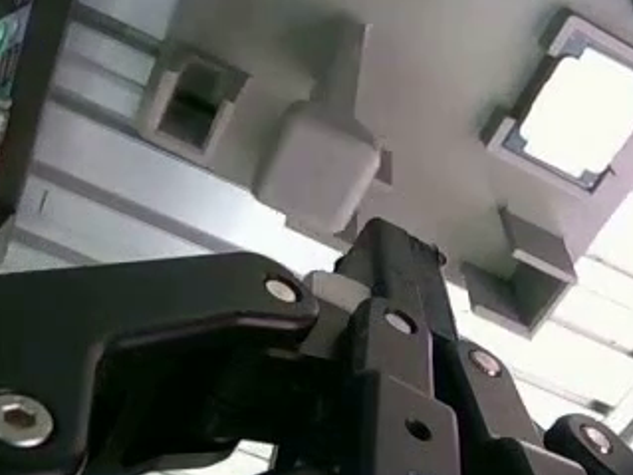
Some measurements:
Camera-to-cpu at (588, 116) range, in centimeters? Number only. 33.2
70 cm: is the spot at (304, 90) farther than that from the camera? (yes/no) No.
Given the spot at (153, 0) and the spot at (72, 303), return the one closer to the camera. spot at (72, 303)
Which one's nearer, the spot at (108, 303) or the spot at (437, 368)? spot at (108, 303)
